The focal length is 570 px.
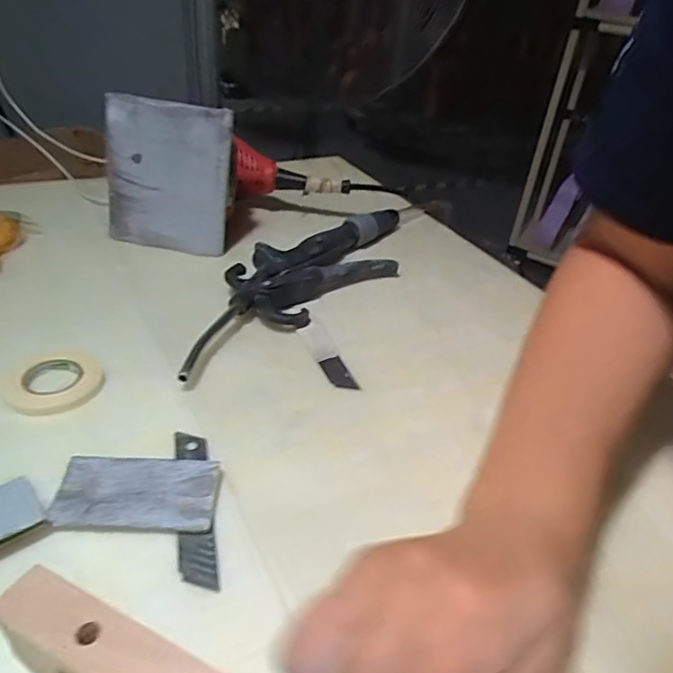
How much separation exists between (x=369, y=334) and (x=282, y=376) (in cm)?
8.9

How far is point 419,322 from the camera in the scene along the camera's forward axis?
45.8cm

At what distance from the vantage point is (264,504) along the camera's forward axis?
29.9 centimetres

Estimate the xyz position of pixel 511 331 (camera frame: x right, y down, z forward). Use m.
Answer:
(0.138, -0.004, 0.452)

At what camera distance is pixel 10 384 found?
0.346 meters

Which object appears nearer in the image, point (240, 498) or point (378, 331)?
point (240, 498)

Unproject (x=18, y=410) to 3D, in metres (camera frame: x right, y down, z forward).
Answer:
(-0.187, 0.044, 0.336)

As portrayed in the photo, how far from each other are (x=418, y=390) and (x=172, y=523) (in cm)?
18.3

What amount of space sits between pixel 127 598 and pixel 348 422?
156mm

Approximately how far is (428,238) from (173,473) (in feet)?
1.243

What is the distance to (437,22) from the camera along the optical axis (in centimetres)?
222.7

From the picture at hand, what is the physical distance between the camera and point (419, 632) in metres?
0.163

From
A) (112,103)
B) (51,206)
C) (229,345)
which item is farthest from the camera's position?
(51,206)

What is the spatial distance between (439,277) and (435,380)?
0.152 meters

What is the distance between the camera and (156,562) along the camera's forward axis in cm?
26.5

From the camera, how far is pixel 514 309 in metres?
0.481

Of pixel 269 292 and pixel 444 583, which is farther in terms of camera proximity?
pixel 269 292

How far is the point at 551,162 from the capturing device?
179.4cm

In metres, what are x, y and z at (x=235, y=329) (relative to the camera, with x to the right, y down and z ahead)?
(-0.076, -0.005, 0.430)

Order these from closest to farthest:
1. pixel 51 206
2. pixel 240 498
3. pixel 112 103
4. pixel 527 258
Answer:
pixel 240 498
pixel 112 103
pixel 51 206
pixel 527 258

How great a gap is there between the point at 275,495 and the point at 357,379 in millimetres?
115

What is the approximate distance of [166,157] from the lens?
1.621 ft

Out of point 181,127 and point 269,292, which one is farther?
point 181,127
